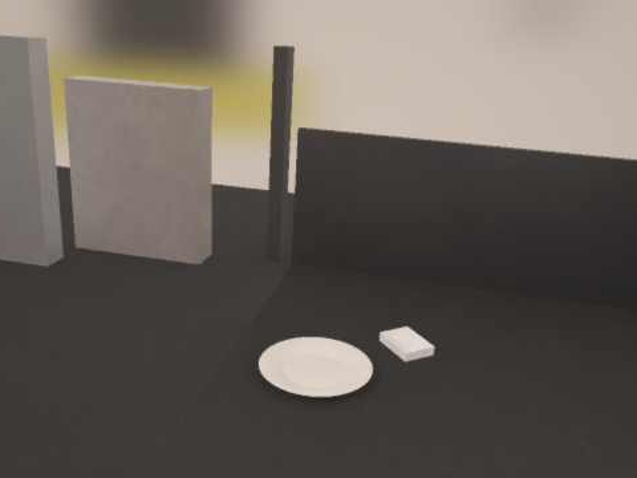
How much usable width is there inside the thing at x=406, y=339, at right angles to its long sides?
about 0.056m
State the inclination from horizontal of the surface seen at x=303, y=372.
about 0 deg
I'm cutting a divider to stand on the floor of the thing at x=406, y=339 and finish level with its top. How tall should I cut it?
about 0.013m
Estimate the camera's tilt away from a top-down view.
about 71 deg
